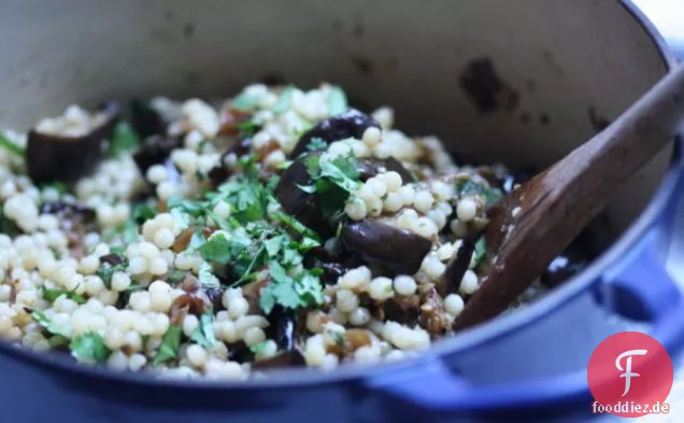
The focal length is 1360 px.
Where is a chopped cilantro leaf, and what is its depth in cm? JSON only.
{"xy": [289, 290], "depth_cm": 42.2}
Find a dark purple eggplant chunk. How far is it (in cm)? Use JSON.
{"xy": [68, 151], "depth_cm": 53.7}
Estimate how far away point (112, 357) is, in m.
0.410
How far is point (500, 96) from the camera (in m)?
0.542
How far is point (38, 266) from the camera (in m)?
0.484
